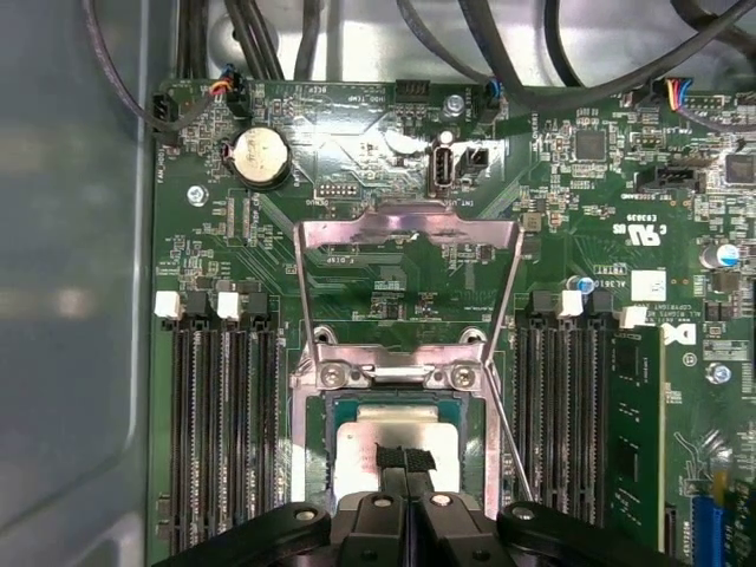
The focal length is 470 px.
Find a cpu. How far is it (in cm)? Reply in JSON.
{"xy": [364, 435], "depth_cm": 16.5}
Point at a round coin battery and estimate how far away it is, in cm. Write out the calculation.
Location: (261, 155)
Opposite edges: (240, 132), (279, 183)
Span in the image = √((279 − 240)² + (183 − 132)²) = 64 px
Actual span ≈ 2.3 cm
Distance = focal length × actual span / span in the image = 470 × 2.3 / 64 = 16.9 cm
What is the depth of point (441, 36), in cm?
19.0
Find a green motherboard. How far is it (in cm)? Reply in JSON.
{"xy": [356, 177], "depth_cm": 17.5}
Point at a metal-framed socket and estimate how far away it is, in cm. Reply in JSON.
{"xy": [311, 440], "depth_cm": 17.1}
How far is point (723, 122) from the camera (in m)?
0.179
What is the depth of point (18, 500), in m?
0.112
